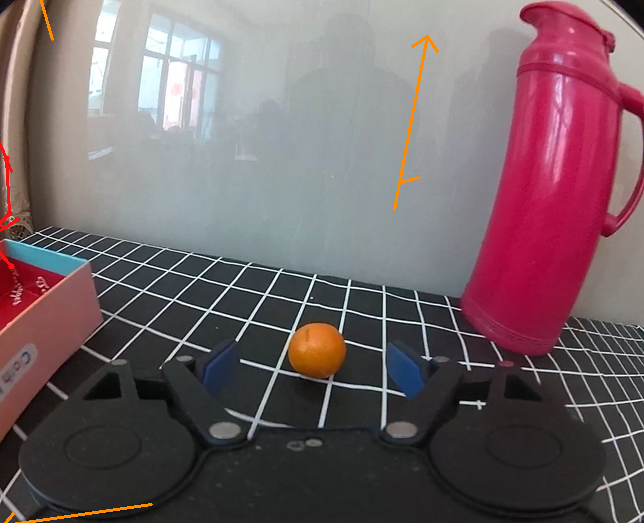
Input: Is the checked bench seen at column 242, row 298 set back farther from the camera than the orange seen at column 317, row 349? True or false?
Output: True.
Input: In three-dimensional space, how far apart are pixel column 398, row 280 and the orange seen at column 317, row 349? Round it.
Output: 21 centimeters.
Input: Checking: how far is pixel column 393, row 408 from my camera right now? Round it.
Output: 18 centimeters.
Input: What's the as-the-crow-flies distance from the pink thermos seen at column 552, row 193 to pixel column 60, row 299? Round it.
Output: 40 centimeters.
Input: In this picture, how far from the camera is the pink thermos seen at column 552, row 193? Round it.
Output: 20 centimeters.
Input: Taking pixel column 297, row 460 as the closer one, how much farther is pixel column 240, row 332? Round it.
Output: 19 centimeters.
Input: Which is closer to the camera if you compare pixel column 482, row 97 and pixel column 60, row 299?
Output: Pixel column 60, row 299.
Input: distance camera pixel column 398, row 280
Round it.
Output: 36 centimeters.
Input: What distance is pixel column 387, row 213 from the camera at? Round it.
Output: 34 centimeters.
